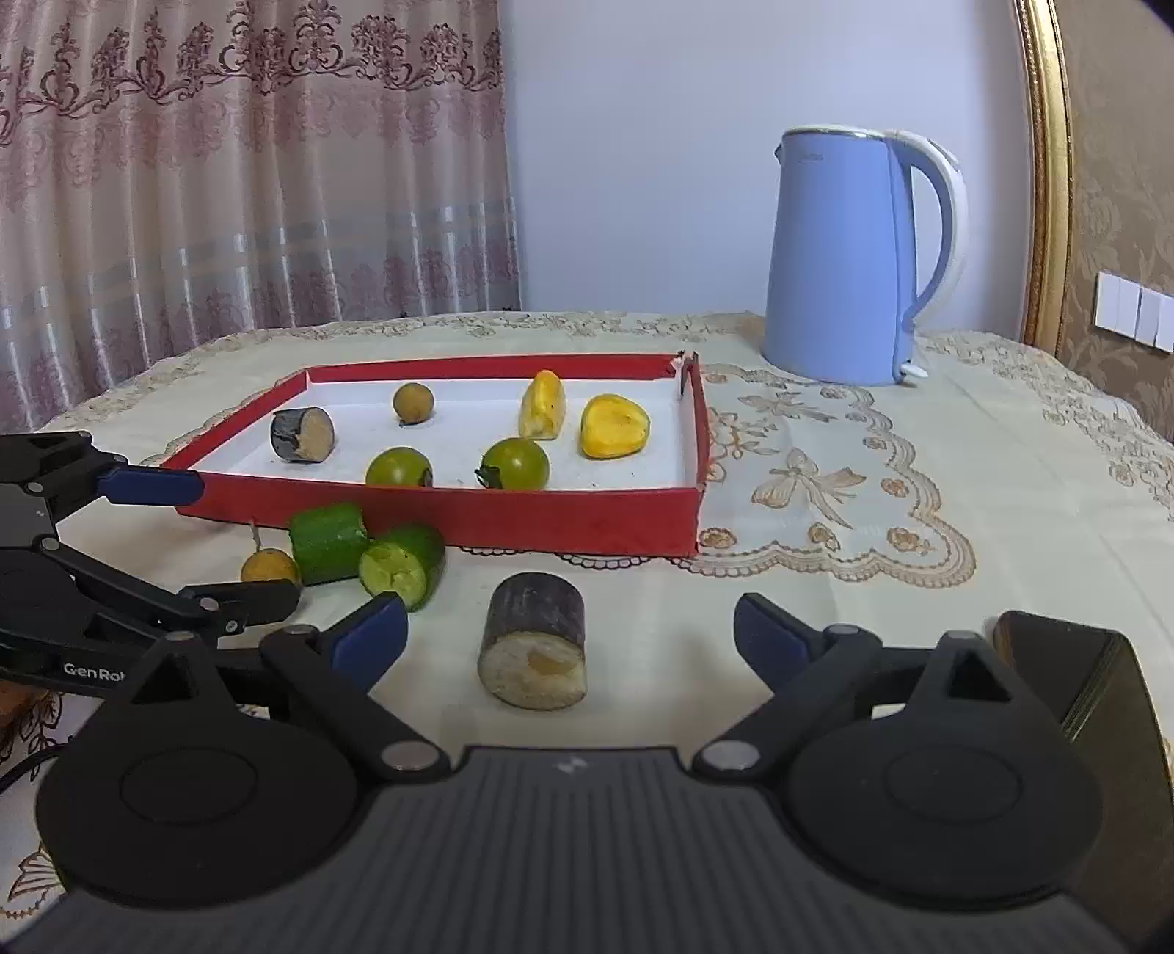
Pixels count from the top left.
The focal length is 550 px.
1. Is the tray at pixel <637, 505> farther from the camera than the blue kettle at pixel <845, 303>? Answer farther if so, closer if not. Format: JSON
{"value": "closer"}
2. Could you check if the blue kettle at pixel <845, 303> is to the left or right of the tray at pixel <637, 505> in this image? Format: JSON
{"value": "right"}
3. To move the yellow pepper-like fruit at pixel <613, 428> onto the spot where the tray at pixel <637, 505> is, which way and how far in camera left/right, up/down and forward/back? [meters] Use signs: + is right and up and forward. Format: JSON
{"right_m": 0.003, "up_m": -0.037, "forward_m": -0.090}
